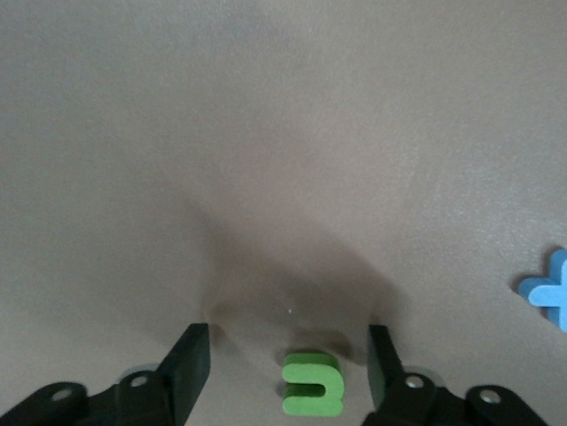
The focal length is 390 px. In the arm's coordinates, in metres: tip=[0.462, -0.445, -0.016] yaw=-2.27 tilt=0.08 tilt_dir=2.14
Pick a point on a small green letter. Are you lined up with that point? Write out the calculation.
Small green letter: pixel (314, 392)
Going straight down, the gripper lands at: (287, 355)
Error right in the image ~ 0.012 m
Error up in the image ~ -0.008 m
Image right, in the arm's axes = (cos(yaw), sin(yaw)) = (cos(-2.27), sin(-2.27)) = (-0.644, -0.765)
Image up, in the arm's axes = (-sin(yaw), cos(yaw)) = (0.765, -0.644)
Move = error right * image right + error up * image up = 0.012 * (-0.644, -0.765) + (-0.008) * (0.765, -0.644) = (-0.014, -0.004) m
Goal = tip + move = (0.462, -0.445) + (-0.014, -0.004) = (0.448, -0.449) m
Distance to move = sqrt((-0.014)**2 + (-0.004)**2) = 0.015 m
Lined up (within 0.02 m)? 0.015 < 0.02, so yes
